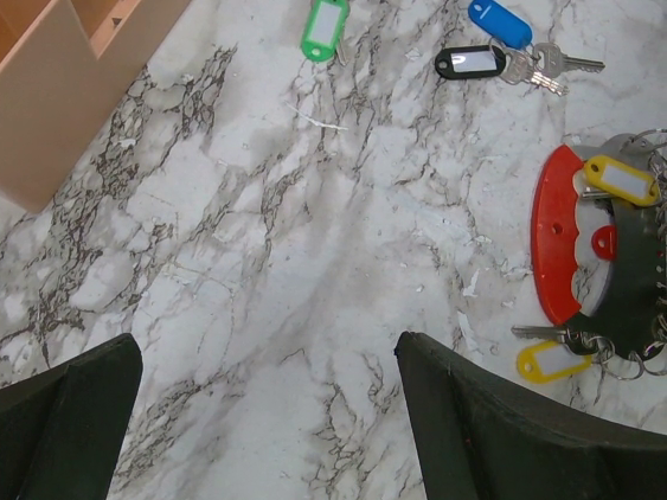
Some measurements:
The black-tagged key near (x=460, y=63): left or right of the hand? right
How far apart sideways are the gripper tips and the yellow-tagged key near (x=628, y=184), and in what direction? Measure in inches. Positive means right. 8.9
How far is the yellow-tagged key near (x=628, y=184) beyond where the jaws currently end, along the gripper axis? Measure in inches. 6.2
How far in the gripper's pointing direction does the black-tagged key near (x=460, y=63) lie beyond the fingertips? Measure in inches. 8.8
